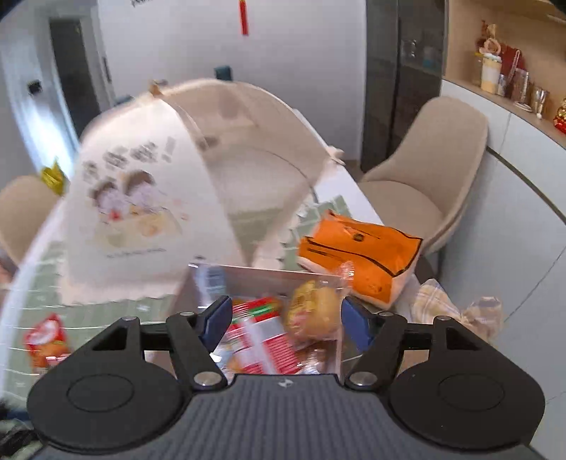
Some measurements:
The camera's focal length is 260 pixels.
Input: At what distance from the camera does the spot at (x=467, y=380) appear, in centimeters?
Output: around 4.7 cm
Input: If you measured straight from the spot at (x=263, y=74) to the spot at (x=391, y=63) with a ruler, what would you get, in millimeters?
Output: around 870 mm
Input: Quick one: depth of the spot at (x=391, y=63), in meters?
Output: around 1.252 m
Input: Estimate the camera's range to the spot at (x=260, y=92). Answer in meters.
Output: around 0.497 m
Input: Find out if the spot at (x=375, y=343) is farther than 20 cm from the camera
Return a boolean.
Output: false
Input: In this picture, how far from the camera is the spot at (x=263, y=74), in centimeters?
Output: around 157.2 cm
